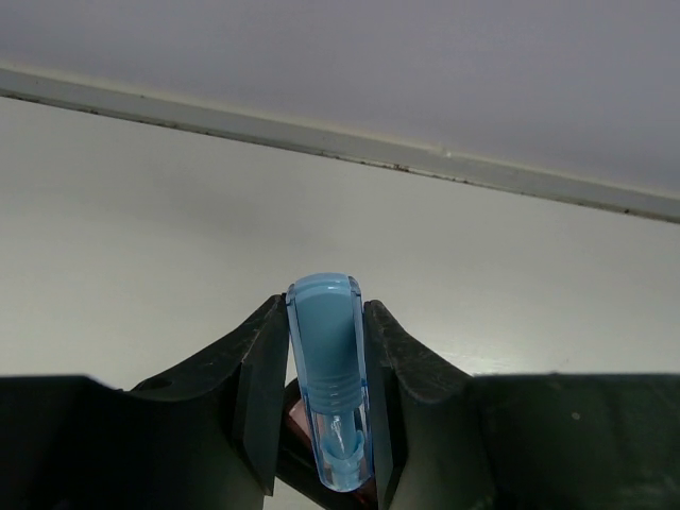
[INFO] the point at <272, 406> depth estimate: 9.8 cm.
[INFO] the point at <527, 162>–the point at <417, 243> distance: 15.0 cm.
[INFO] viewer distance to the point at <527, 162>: 39.6 cm.
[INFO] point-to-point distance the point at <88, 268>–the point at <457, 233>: 29.1 cm.
